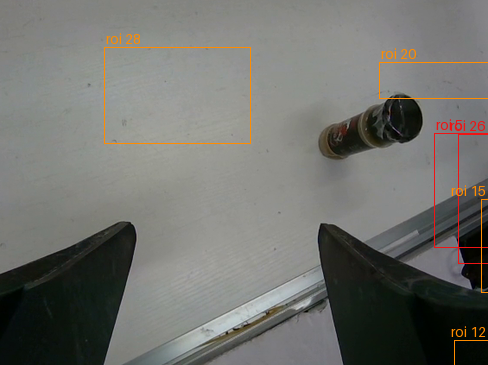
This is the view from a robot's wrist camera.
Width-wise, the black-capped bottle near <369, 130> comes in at 3.5 cm.
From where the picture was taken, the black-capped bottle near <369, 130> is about 30.0 cm away.
